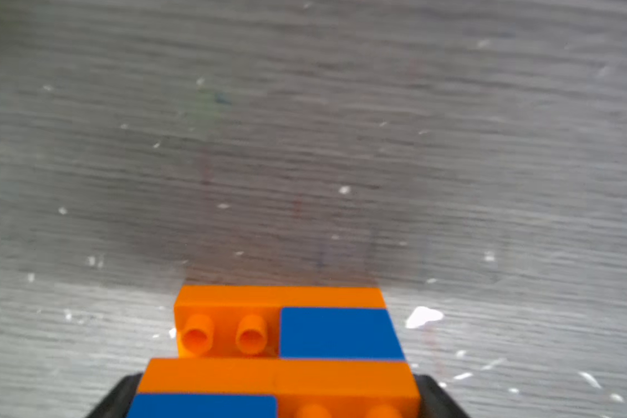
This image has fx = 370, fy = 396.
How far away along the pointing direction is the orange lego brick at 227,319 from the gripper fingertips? approx. 0.7 in
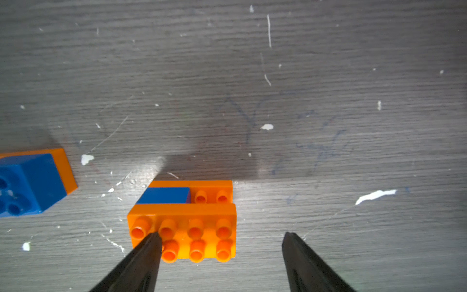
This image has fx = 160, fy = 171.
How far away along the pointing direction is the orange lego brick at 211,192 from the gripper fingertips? approx. 1.0 in
